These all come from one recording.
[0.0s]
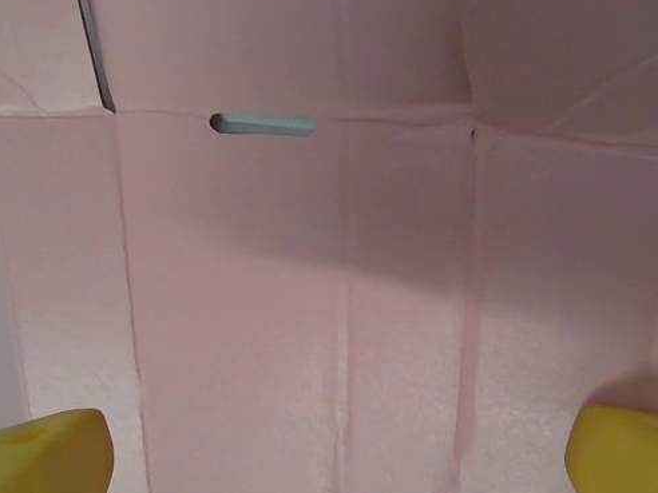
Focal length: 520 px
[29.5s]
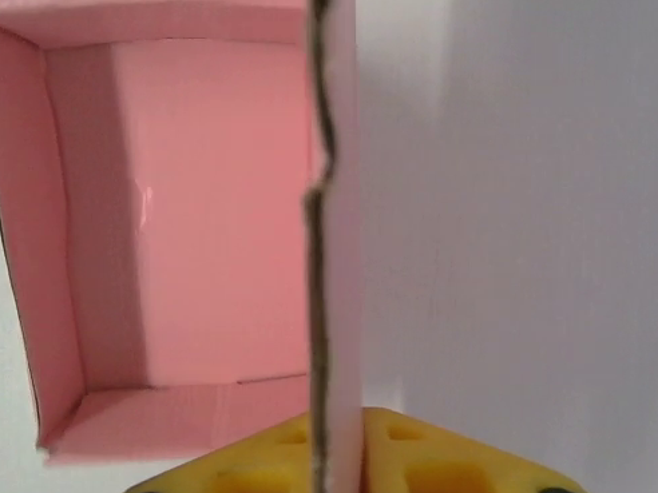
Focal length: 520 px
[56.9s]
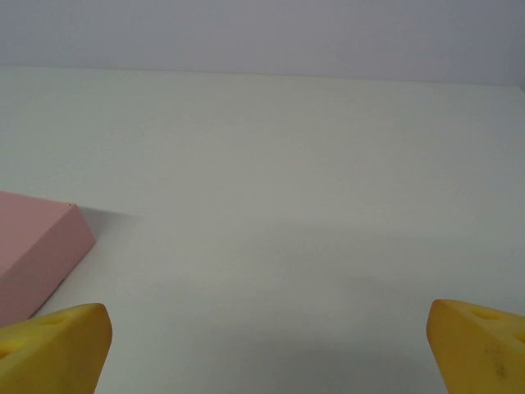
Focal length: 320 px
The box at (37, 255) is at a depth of 202 millimeters.
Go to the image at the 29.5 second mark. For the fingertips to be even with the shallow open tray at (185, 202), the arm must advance 122 millimeters.
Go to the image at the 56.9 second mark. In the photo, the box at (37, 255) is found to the left of the gripper.
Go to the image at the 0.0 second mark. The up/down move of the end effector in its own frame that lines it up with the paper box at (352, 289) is 15 millimeters up.
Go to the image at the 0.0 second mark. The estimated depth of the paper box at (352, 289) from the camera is 109 millimeters.
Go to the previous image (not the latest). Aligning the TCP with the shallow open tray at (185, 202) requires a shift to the left.
